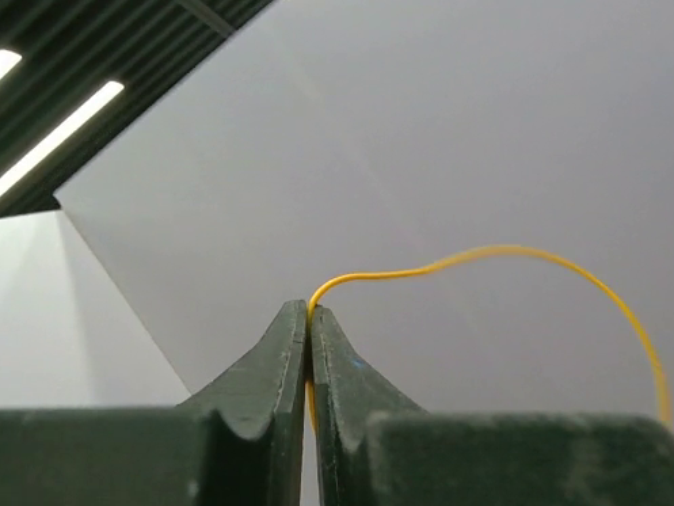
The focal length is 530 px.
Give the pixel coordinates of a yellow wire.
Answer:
(502, 251)

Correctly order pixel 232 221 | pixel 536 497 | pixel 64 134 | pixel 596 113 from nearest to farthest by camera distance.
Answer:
pixel 536 497, pixel 596 113, pixel 232 221, pixel 64 134

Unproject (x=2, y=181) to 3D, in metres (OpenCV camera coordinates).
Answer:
(-1.917, -0.412, 2.937)

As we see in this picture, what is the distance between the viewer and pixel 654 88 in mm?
610

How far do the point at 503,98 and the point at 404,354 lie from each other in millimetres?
338

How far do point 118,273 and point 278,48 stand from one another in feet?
1.274

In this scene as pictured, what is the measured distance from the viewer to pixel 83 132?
311.6 cm

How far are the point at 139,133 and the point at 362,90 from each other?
316 mm

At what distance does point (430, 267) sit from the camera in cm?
67.5

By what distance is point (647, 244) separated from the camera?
2.066ft

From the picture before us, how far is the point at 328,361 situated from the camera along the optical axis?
0.322 ft

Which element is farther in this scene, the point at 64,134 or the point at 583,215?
the point at 64,134

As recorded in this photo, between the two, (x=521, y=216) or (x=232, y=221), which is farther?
(x=232, y=221)

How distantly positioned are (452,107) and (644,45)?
22.0 centimetres

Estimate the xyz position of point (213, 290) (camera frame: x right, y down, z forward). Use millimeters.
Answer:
(-172, 52, 732)

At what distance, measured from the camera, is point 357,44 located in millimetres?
660

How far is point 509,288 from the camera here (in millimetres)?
661

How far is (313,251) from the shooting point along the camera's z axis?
0.699 m
